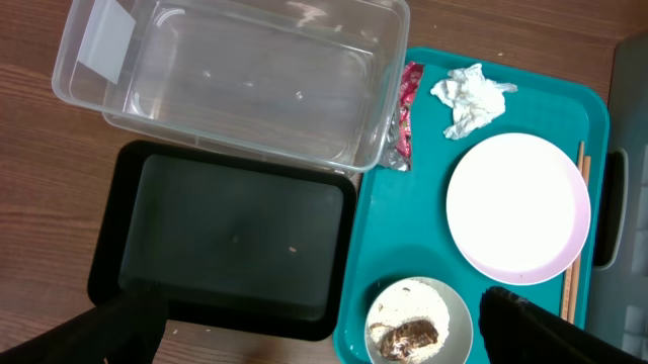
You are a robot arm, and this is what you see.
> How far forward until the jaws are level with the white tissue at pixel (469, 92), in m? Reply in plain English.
Along the gripper's pointing direction, the white tissue at pixel (469, 92) lies ahead of the fingertips by 0.340 m.
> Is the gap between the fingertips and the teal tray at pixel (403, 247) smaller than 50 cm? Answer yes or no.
Yes.
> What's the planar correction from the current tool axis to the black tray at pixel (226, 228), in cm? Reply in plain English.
The alignment correction needed for the black tray at pixel (226, 228) in the gripper frame is 11.9 cm left and 15.1 cm down.
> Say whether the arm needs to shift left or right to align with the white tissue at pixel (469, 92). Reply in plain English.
To center on the white tissue at pixel (469, 92), the arm must translate right.
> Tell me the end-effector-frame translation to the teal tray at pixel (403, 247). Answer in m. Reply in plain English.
Using the gripper's own axes, the move from the fingertips to the teal tray at pixel (403, 247) is 0.098 m right, 0.181 m down and 0.263 m forward.
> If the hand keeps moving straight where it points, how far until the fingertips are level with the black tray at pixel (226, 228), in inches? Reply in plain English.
Depth-wise, along the approach, the black tray at pixel (226, 228) lies in front of the fingers by 10.3 in.
